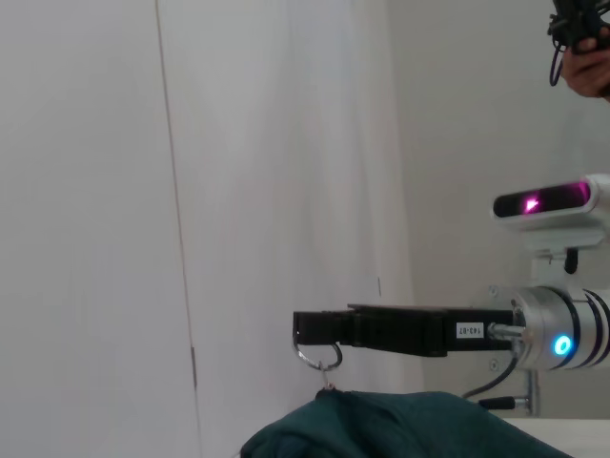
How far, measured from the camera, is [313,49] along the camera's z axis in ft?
3.400

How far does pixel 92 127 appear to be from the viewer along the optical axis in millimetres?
512

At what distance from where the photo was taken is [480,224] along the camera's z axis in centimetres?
154.1

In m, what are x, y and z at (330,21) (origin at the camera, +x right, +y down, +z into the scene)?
(0.062, -0.412, 1.145)

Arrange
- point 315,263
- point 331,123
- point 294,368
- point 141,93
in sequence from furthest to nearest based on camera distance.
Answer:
point 331,123, point 315,263, point 294,368, point 141,93

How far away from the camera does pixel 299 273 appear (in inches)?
34.98

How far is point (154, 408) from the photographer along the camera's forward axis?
55.4 cm

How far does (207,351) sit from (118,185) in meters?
0.215

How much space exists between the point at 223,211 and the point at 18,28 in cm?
30.9

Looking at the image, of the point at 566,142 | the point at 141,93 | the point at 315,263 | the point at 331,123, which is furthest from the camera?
the point at 566,142

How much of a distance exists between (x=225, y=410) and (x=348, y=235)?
20.76 inches

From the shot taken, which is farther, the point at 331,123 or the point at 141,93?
the point at 331,123

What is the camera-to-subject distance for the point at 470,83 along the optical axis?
1.552 metres

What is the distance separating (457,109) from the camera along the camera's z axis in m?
1.565

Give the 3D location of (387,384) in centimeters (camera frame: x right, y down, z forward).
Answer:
(19.4, 33.3, 127.5)

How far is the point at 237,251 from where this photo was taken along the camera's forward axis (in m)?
0.723

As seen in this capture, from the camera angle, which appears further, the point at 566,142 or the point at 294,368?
the point at 566,142

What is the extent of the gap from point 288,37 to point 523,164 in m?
0.825

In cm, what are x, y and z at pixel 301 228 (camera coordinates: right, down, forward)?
(0.4, -0.5, 91.2)

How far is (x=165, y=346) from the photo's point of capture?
22.71 inches

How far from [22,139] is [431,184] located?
1.289 m

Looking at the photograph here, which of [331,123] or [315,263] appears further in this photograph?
[331,123]

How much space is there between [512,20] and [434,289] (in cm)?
72.9
